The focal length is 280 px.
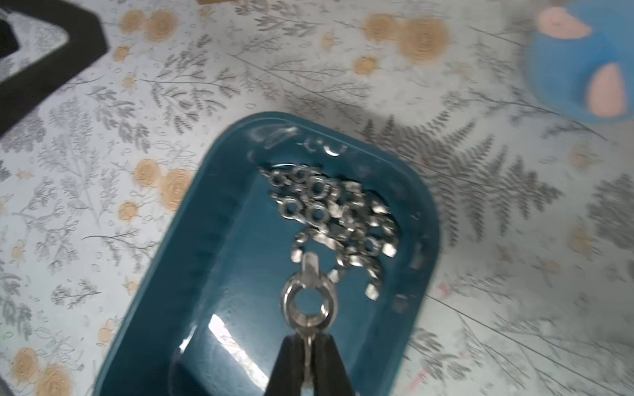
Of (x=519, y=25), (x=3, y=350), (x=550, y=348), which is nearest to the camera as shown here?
(x=550, y=348)

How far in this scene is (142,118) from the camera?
0.29 metres

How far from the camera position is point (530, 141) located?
228 millimetres

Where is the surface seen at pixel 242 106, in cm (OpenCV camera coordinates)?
(-7.4, -8.5, 27.3)

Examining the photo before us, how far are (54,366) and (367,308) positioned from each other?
0.29 metres

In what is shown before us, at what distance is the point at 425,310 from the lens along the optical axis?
0.22 meters

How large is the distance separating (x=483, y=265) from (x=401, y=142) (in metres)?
0.11

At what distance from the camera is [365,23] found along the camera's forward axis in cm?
26.7

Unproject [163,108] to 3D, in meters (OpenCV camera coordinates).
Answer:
(-0.161, -0.088, 0.287)

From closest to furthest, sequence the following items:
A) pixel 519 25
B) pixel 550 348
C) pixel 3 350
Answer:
pixel 550 348 → pixel 519 25 → pixel 3 350

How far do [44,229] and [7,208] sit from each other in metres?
0.06

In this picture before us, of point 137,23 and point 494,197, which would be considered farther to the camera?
point 137,23

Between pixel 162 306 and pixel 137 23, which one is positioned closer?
pixel 162 306

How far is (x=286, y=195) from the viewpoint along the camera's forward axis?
0.24 m

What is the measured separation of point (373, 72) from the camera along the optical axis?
258 mm

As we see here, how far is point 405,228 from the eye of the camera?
22.1 centimetres

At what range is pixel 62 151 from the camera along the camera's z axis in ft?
0.97

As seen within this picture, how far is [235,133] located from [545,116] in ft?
0.80

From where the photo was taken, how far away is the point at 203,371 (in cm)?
23.2

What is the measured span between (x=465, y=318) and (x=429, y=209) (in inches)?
3.91

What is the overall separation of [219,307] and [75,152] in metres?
0.23

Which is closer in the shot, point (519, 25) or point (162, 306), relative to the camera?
point (162, 306)

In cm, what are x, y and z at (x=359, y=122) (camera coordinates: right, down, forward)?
(3.8, -6.3, 25.2)
